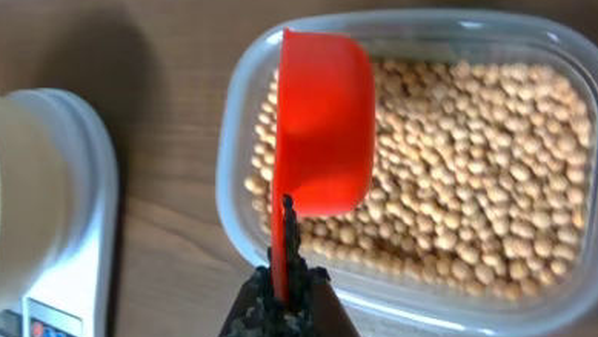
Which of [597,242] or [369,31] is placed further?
[369,31]

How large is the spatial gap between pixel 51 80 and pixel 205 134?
0.568ft

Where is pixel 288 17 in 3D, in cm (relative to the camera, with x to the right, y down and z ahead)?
(-0.7, -9.3, 30.3)

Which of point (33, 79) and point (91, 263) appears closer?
point (91, 263)

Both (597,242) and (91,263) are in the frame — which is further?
(91,263)

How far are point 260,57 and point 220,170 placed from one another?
5.6 centimetres

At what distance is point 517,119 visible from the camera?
0.204 m

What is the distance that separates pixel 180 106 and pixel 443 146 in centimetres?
19.3

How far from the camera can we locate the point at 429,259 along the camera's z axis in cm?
21.4

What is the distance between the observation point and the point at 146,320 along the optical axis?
35.1 centimetres

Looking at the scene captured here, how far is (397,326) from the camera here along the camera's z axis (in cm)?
27.0

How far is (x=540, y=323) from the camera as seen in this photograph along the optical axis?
0.173 m

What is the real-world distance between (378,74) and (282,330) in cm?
16.6

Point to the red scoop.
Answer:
[326, 119]

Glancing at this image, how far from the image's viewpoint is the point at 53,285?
36.5 cm

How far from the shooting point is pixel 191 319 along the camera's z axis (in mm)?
333

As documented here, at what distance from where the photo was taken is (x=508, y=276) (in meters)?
0.198

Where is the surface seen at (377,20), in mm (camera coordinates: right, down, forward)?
(32, -61, 203)
